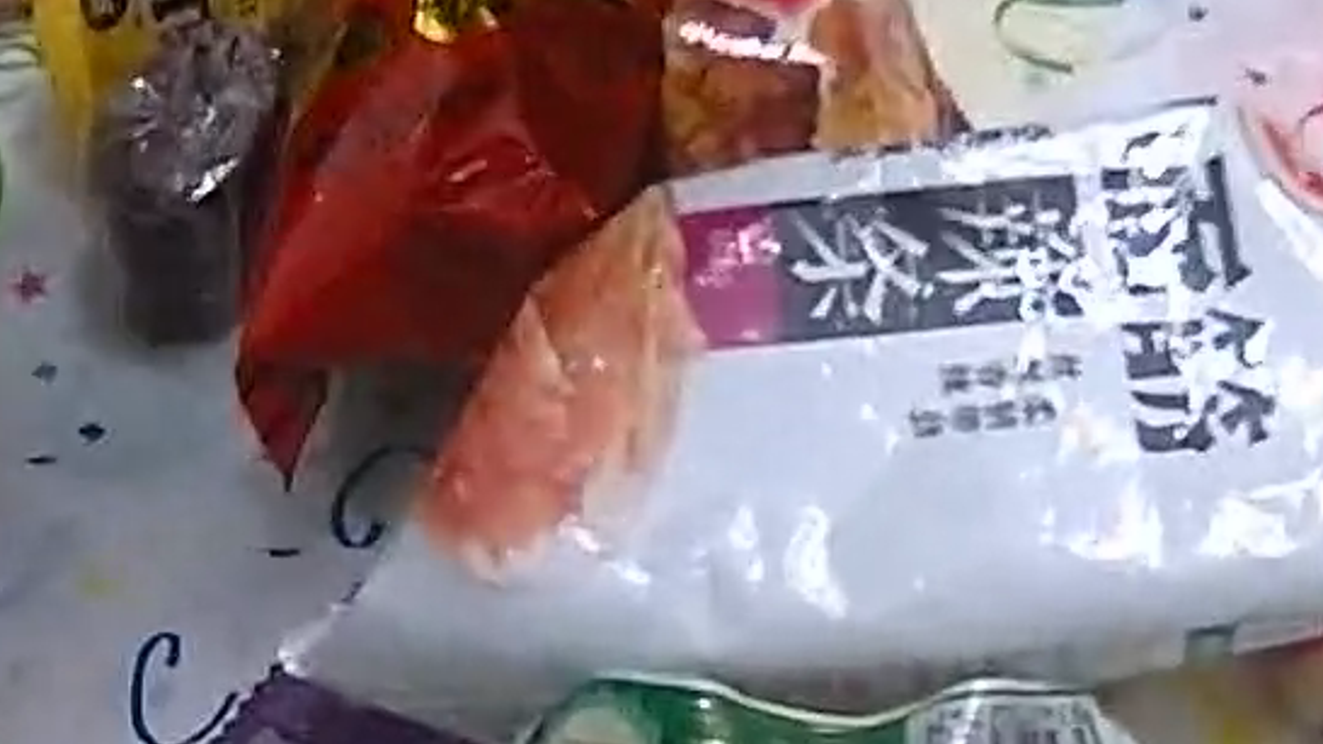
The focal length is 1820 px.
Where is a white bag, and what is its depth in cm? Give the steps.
Location: (1004, 393)
Edge pixels: (939, 150), (1010, 676)
Size in pixels = sqrt((1010 - 939)^2 + (676 - 150)^2) = 531 px
Real size ≈ 5.4 cm
Depth = focal length * real size / size in pixels = 1820 * 5.4 / 531 = 18.5 cm
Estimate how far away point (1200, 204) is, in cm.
18.1
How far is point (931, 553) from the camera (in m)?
0.170
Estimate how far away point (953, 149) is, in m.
0.184
